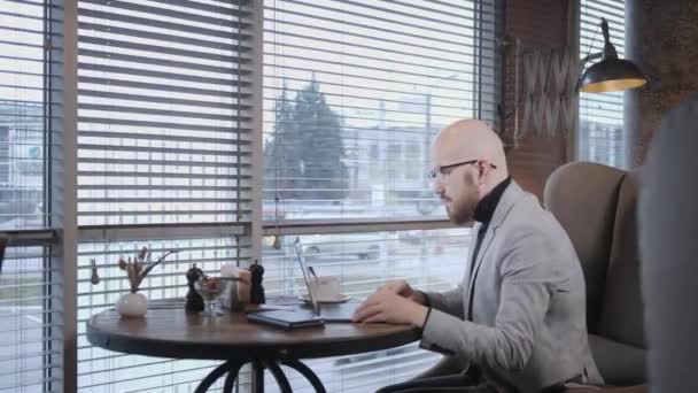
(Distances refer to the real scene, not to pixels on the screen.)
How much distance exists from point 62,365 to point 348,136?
1609mm

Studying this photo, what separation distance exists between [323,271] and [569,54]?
2.17 meters

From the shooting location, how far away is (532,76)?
4.24 meters

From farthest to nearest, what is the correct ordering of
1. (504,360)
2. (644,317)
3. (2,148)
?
(2,148) > (504,360) > (644,317)

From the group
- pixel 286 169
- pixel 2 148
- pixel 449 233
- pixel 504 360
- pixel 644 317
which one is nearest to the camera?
pixel 644 317

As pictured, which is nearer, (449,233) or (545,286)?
(545,286)

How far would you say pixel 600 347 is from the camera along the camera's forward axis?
2459 mm

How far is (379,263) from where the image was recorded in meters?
3.65

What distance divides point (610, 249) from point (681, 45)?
187 cm

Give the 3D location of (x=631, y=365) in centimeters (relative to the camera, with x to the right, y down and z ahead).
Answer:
(91, 54, 235)

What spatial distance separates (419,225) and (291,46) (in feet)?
3.88

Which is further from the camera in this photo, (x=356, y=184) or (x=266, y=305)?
(x=356, y=184)

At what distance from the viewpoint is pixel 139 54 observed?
9.06 ft

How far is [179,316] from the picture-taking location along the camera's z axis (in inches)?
86.8

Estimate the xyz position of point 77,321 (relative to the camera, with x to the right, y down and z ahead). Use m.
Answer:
(-0.96, 0.44, 2.61)

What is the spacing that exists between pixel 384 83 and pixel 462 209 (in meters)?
1.47

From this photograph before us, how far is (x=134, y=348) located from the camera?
6.05ft

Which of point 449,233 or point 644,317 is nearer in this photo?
point 644,317

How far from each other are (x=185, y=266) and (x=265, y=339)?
1138 mm

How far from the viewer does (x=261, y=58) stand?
10.1ft

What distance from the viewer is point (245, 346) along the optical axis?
179 centimetres

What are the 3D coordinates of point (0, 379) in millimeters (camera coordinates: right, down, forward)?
(-1167, 613, 2461)

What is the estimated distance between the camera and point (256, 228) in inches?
121
